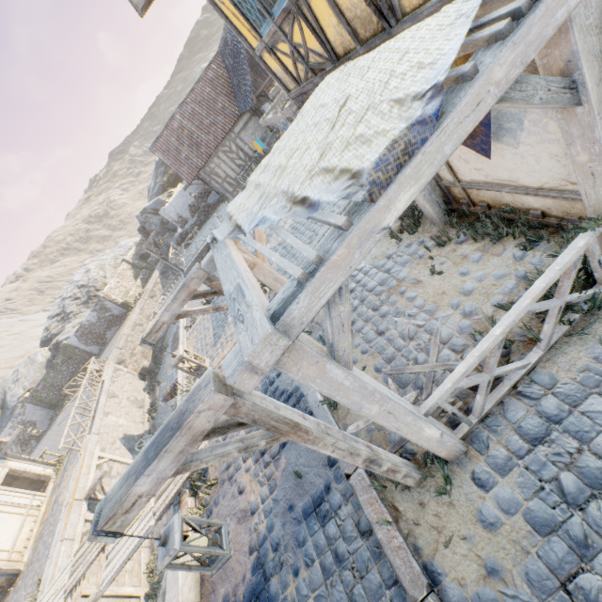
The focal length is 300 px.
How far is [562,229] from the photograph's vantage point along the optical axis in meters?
3.93

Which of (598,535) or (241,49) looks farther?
(241,49)

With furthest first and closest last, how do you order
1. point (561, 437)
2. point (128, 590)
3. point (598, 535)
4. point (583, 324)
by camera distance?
point (128, 590) → point (583, 324) → point (561, 437) → point (598, 535)

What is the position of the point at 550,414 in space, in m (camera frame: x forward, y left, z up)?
(3.06, -2.54, -1.15)

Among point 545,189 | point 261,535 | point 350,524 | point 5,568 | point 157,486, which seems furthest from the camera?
point 5,568

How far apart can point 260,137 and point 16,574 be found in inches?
981

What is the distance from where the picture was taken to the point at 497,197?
14.4ft

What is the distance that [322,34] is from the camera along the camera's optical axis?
398cm

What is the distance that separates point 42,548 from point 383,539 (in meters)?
16.0

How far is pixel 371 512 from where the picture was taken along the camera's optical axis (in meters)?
3.76

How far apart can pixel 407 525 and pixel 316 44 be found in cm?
636

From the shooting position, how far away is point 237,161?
65.2ft

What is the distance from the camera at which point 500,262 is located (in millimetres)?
4312

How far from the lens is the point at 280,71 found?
18.9 feet

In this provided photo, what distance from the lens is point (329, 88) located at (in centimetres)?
366

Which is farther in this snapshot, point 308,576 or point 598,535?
point 308,576

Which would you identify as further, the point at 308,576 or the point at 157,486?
the point at 308,576

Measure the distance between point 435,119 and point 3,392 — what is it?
4785 cm

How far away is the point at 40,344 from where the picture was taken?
36.1 meters

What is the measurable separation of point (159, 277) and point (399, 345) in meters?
32.3

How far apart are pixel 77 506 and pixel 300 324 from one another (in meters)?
16.0

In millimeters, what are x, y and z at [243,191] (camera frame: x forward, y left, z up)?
(4355, 837, 1586)

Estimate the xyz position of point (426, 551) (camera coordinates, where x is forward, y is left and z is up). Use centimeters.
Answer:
(320, -134, -267)
